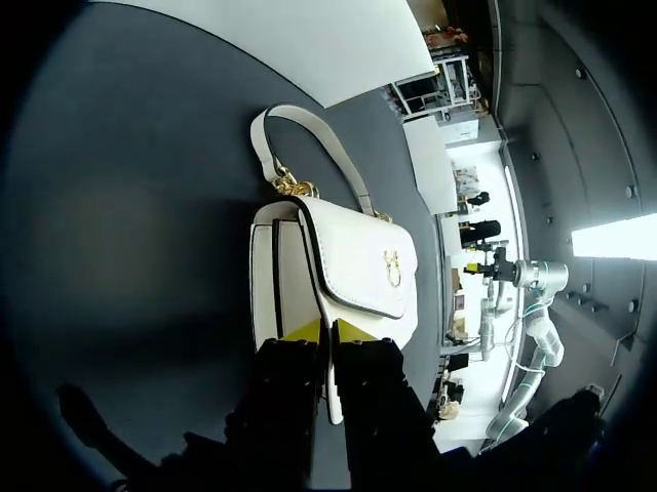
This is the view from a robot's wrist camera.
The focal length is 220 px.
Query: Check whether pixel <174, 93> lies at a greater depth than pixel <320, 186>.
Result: no
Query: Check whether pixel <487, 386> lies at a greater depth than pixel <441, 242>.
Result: yes
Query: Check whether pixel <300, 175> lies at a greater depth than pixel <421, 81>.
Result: no
